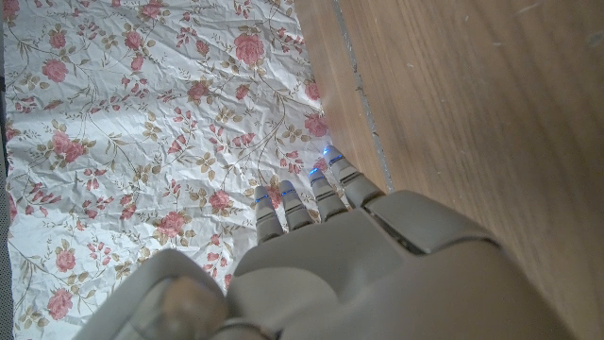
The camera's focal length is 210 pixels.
I want to know how far point (334, 59) is from the flowered cloth at (142, 112). Give it in centimetres. Roughly is fine. Estimated: 50 cm.
Is the table at (472, 104) set back farther from the camera than the flowered cloth at (142, 112)? Write 1 for yes and 0 for no. 0
Depth to point (179, 116), please. Give it in centimetres. Roughly is fine. That's 54 cm.
Tell me: point (491, 139) or point (233, 67), which is nearer the camera? Point (491, 139), by the look of it.
need distance the table at (472, 104) to point (94, 200)
Give it in centimetres. Roughly is fine. Roughly 71 cm in a straight line.
i need the depth for point (516, 59)
Give it in centimetres. Roughly is fine. That's 10 cm.
